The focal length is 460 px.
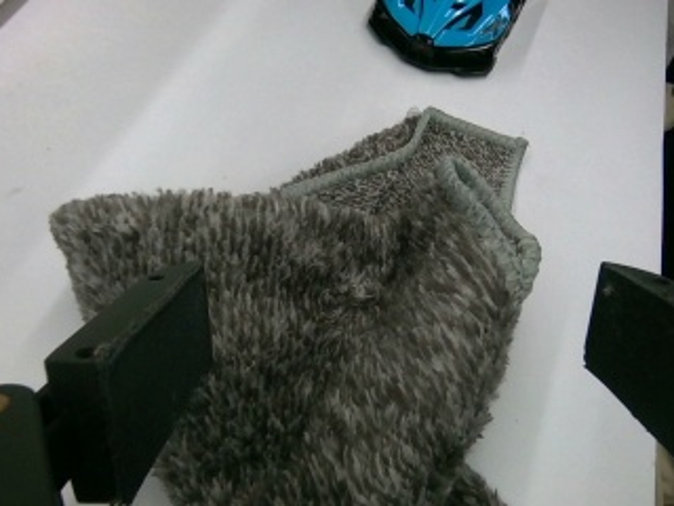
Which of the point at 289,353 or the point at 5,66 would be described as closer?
the point at 289,353

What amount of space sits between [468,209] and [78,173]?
159 mm

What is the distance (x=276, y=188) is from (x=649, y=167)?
17.0cm

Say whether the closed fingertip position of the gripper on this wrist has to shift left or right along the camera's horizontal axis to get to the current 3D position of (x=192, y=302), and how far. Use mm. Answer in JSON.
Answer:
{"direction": "left", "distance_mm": 42}

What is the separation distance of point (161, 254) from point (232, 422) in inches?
1.84

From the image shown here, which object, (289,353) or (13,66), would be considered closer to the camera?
(289,353)

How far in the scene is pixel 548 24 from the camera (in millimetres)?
241

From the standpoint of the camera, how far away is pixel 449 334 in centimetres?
9.9

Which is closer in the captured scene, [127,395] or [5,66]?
[127,395]

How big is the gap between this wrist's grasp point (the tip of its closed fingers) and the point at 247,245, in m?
0.042

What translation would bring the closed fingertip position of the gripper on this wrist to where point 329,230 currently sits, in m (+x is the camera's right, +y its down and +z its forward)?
(-0.017, -0.014, 0.023)

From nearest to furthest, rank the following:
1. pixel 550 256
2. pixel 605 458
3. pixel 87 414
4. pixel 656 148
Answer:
pixel 87 414 < pixel 605 458 < pixel 550 256 < pixel 656 148

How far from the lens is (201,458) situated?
0.113 m

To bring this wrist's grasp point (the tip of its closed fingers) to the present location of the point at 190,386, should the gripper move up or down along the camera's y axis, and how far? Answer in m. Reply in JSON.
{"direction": "down", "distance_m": 0.018}

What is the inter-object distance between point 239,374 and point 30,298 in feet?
0.329

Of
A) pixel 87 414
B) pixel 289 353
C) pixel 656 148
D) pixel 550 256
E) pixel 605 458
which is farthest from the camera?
pixel 656 148

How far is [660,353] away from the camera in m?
0.074

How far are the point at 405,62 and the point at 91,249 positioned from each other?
17.0 cm

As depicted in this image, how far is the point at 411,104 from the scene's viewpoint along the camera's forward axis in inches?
8.39

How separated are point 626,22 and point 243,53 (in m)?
0.211

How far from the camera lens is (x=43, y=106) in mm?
205

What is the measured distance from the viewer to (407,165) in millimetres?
176

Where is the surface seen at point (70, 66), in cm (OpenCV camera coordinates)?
(-12.3, -8.6, 21.6)

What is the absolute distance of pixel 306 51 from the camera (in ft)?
0.740

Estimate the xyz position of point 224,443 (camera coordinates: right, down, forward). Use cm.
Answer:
(-2.7, 4.7, 11.3)

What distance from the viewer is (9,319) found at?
16.4cm

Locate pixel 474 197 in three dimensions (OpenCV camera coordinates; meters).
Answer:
(0.035, -0.014, 0.115)
